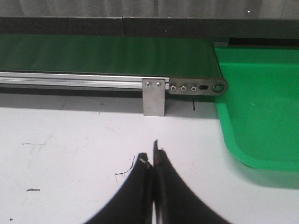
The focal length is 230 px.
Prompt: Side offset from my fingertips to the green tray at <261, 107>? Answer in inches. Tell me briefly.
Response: 7.0 inches right.

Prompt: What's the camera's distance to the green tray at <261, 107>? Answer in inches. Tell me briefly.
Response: About 14.7 inches.

